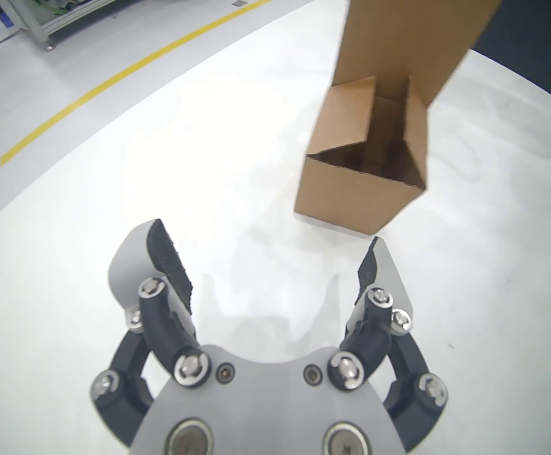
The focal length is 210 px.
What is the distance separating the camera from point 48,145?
1173 millimetres

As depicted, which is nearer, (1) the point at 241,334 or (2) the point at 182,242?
(1) the point at 241,334

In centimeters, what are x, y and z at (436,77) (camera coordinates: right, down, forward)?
(12.0, -11.0, 13.6)

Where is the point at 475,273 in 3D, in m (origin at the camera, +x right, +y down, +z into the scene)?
(0.194, 0.040, 0.181)

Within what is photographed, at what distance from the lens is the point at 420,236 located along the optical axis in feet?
0.647

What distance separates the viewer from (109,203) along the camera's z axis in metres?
0.226

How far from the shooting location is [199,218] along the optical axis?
0.702ft

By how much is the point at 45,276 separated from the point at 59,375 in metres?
0.099

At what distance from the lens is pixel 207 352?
0.063 metres

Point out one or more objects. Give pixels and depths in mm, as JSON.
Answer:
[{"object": "small brown corrugated cardboard carton", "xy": [357, 198], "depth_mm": 161}]

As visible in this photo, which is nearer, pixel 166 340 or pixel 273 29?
pixel 166 340

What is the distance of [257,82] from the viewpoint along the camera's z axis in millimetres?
300

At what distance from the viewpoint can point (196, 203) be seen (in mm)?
222

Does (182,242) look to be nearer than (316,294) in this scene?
No

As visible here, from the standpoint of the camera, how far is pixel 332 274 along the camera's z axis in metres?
0.186

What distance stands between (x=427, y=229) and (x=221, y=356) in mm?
225

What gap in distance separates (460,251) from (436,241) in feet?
0.081

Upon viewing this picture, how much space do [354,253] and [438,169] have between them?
151mm
